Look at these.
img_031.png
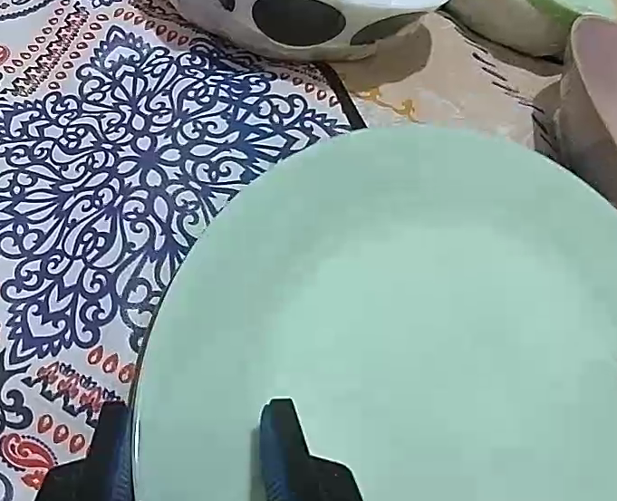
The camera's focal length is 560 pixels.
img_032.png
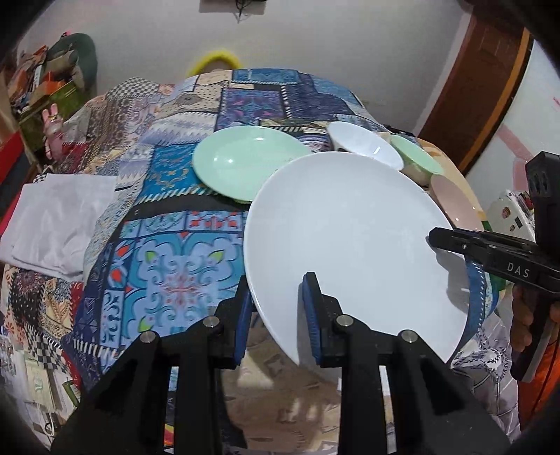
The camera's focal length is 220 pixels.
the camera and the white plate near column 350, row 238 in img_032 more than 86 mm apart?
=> yes
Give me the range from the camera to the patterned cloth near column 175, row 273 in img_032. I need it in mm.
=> approximately 187 mm
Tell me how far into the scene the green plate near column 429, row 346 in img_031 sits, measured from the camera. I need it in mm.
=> approximately 148 mm
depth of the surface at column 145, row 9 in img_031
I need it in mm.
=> approximately 203 mm
